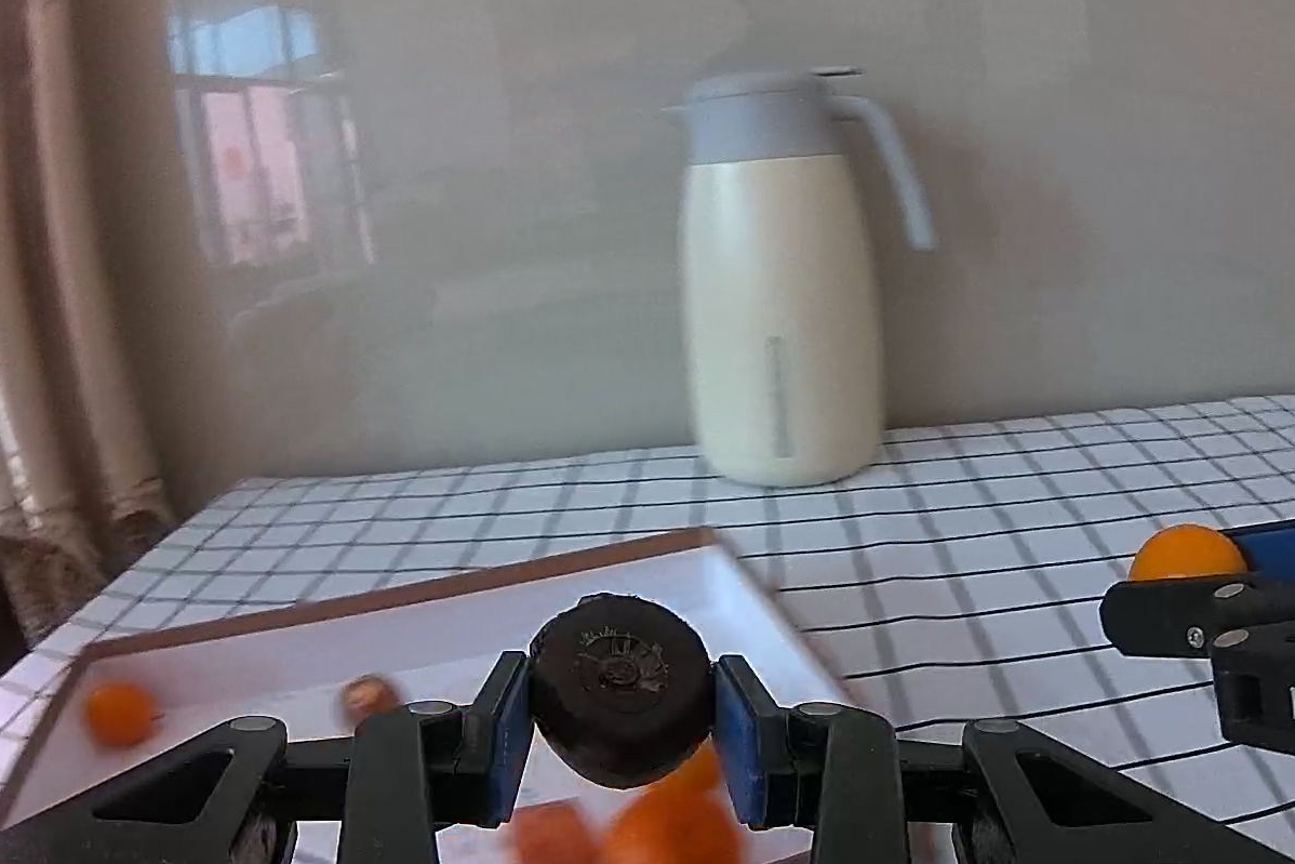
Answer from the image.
From the camera's point of view, is the dark round fruit at x=622, y=696 or the cream thermos jug at x=784, y=335 farther away?
Answer: Of the cream thermos jug at x=784, y=335 and the dark round fruit at x=622, y=696, the more remote from the camera is the cream thermos jug.
Does the dark round fruit at x=622, y=696 measure less than 7 cm from side to side? (yes/no)
Answer: Yes.
What's the camera depth reading for the small orange at x=1186, y=550?
Answer: The distance from the camera to the small orange at x=1186, y=550 is 16.6 cm.
Tell me the distance between the dark round fruit at x=622, y=696 and the cream thermos jug at x=784, y=335.
Answer: Straight-line distance, the dark round fruit at x=622, y=696 to the cream thermos jug at x=784, y=335: 38.9 cm.
